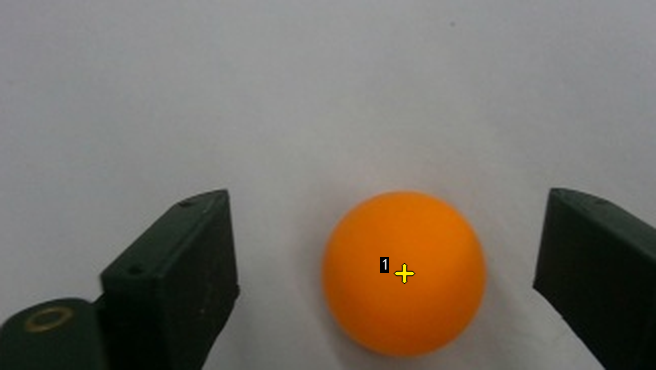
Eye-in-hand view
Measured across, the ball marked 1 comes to 3.9 cm.
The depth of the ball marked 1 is 9.9 cm.
